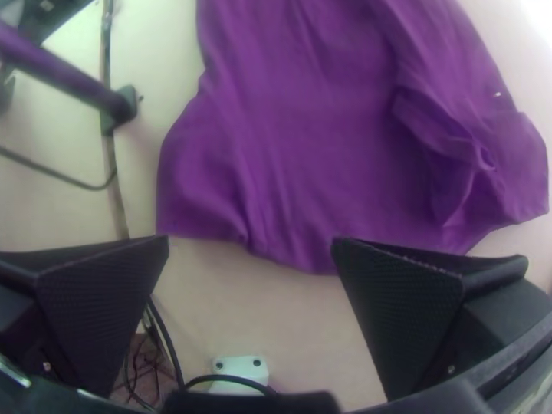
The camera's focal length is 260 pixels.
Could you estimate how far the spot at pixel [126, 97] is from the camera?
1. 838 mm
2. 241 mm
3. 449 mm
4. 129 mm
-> 2
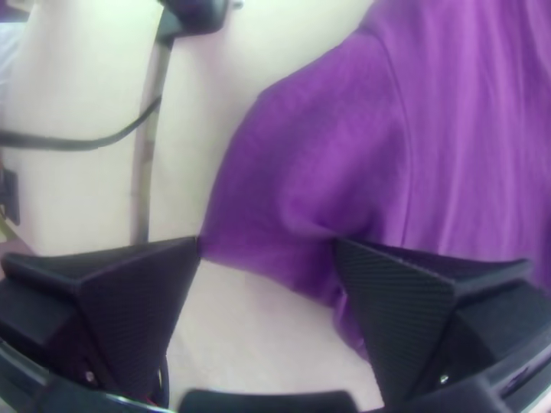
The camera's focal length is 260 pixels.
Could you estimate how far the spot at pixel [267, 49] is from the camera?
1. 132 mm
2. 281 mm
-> 1
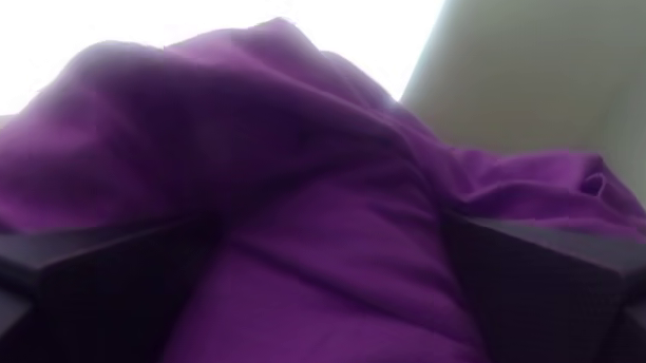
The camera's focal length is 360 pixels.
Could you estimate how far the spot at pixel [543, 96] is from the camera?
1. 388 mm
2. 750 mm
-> 2
